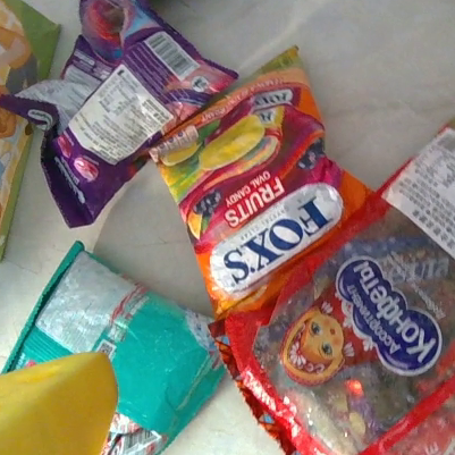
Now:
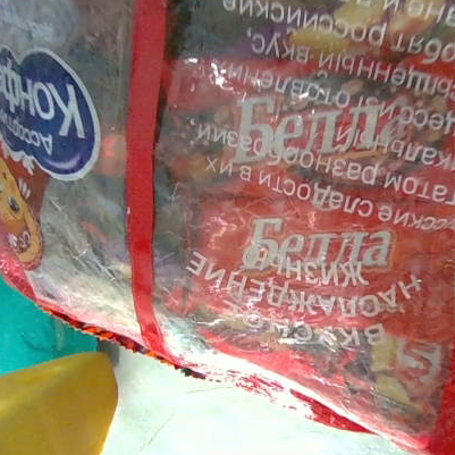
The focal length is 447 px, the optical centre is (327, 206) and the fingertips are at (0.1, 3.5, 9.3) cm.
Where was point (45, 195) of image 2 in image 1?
[365, 364]
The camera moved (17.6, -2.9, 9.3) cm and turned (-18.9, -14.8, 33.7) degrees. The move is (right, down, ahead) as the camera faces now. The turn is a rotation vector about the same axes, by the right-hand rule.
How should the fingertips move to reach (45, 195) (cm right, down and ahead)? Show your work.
In image 1: (365, 364)
Lens distortion: small
Corrected for the turn = (365, 364) rotated by (18.9, 14.8, -33.7) degrees = (519, 141)
Parallax in x = 519 − 45 = 474 px
Pixels from centre = 519 − 327 = 192 px
Depth = (focal length × move right − pixels from centre × move ahead) / parallax = (447 × 17.6 − 192 × 9.3) / 474 = (7867.2 − 1785.6) / 474 = 6081.6 / 474 = 12.8 cm
Right of the camera = (x − centre x) × depth / focal length = (45 − 327) × 12.8 / 447 = -8.1 cm
Down from the camera = (y − centre y) × depth / focal length = (195 − 206) × 12.8 / 447 = -0.3 cm
Offset = (right, down, depth) − fingertips = (-8.1, -0.3, 12.8) − (0.1, 3.5, 9.3) = (-8.2, -3.8, 3.5) cm
Between the fingers? no
